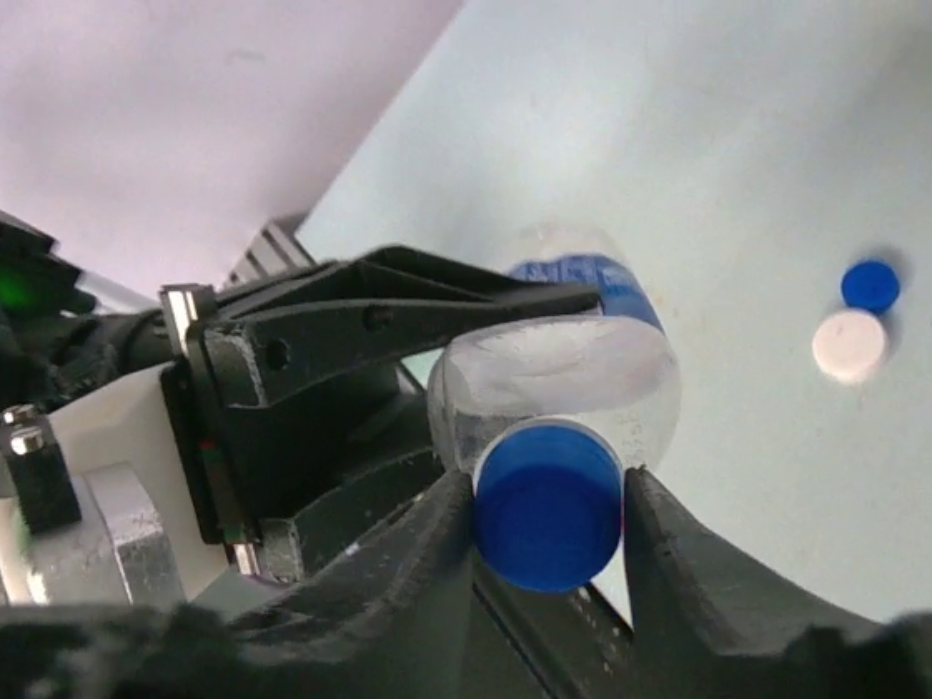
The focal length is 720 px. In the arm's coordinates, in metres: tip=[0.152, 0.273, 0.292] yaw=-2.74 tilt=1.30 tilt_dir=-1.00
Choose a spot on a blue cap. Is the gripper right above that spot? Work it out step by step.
Blue cap: at (548, 505)
Going straight down, the gripper lands at: (548, 486)
Error right in the image: about 0.007 m
Error up in the image: about -0.007 m
Image right, in the arm's axes = (cos(yaw), sin(yaw)) = (cos(-2.74), sin(-2.74)) = (-0.920, -0.391)
Image up, in the arm's axes = (-sin(yaw), cos(yaw)) = (0.391, -0.920)
Move = error right * image right + error up * image up = 0.007 * (-0.920, -0.391) + (-0.007) * (0.391, -0.920) = (-0.009, 0.004) m
New position = tip + move = (0.152, 0.273) + (-0.009, 0.004) = (0.143, 0.277) m
Distance to move = sqrt((-0.009)^2 + 0.004^2) = 0.010 m
Lined up (within 0.02 m)? 0.010 < 0.02, so yes
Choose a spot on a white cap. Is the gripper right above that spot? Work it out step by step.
White cap: at (849, 347)
Going straight down, the gripper lands at: (548, 486)
Error right in the image: about 0.027 m
Error up in the image: about 0.134 m
Image right, in the arm's axes = (cos(yaw), sin(yaw)) = (cos(-2.74), sin(-2.74)) = (-0.920, -0.391)
Image up, in the arm's axes = (-sin(yaw), cos(yaw)) = (0.391, -0.920)
Move = error right * image right + error up * image up = 0.027 * (-0.920, -0.391) + 0.134 * (0.391, -0.920) = (0.028, -0.134) m
New position = tip + move = (0.152, 0.273) + (0.028, -0.134) = (0.180, 0.139) m
Distance to move = sqrt(0.028^2 + (-0.134)^2) = 0.137 m
Lined up (within 0.02 m)? 0.137 >= 0.02, so no
